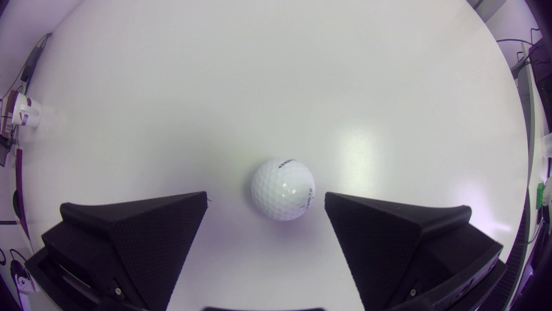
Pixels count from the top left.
Input: If I'm looking through this camera, how far away is the golf ball @ 283,189, in m? Roughly is fine.
Output: 0.11
Input: Compared with point 244,41, is point 274,169 farther from the camera? (Y/N)
Output: N
Input: What margin of depth does point 239,13 have over point 409,141, in m? Roughly is fine.
Output: 0.04
